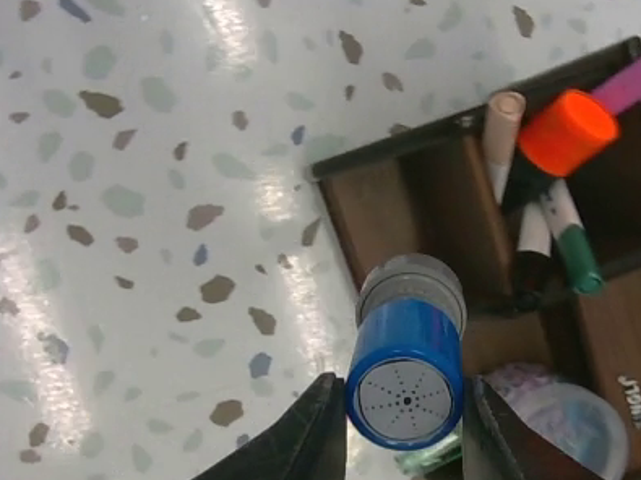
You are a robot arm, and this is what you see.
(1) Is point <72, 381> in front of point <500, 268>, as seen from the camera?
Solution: no
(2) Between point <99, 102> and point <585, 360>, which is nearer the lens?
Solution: point <585, 360>
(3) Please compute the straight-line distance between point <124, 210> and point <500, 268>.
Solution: about 0.204 metres
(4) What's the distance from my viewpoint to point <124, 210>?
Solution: about 0.354 metres
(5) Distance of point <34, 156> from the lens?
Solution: about 0.346 metres
